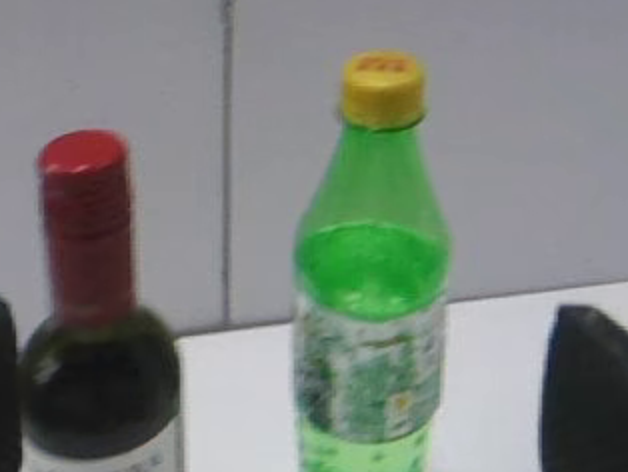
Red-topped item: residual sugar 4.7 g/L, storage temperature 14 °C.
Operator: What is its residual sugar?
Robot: Its residual sugar is 4.7 g/L.
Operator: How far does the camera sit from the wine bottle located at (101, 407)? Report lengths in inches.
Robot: I'd say 12.6in.
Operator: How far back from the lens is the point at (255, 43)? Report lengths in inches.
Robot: About 19.8in from the camera.
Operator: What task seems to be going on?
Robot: A gripper seems to be reaching towards the bottles, perhaps to pick one up.
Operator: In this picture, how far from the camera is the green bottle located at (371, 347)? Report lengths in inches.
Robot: The green bottle located at (371, 347) sits about 14.5in away.
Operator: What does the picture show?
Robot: A dark bottle with a red top and a clear green bottle with a yellow cap stand on a white surface in front of a pale wall, with dark gripper fingers at the edges.
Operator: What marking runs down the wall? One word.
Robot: Line
